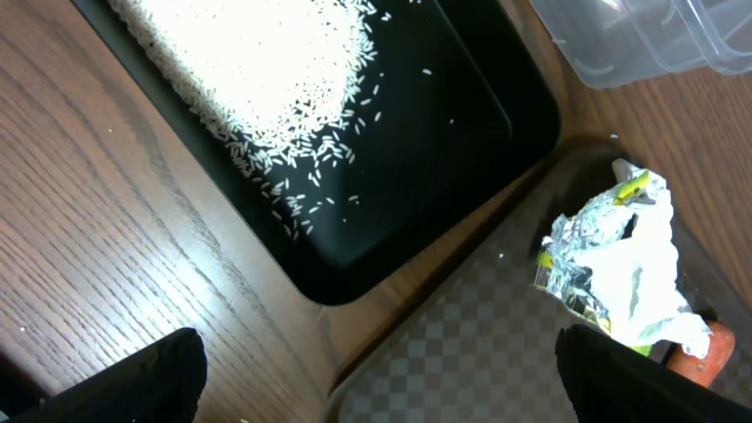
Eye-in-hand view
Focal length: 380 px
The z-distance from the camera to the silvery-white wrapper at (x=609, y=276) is two hundred fifty-two millimetres.
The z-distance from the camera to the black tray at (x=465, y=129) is two hundred fifty-five millimetres.
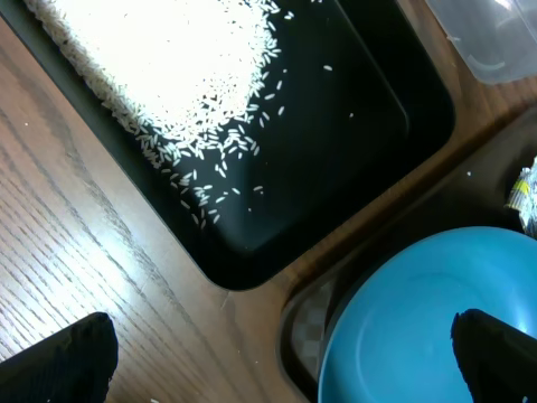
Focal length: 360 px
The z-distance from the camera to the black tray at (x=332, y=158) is two hundred fifty-five millimetres.
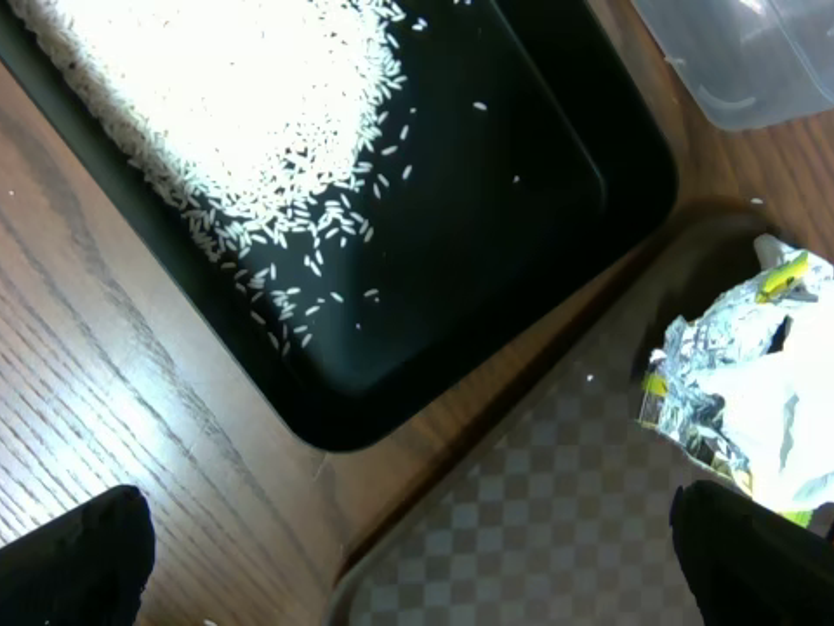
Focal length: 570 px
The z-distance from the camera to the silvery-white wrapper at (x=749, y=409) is two hundred fifty-two millimetres.
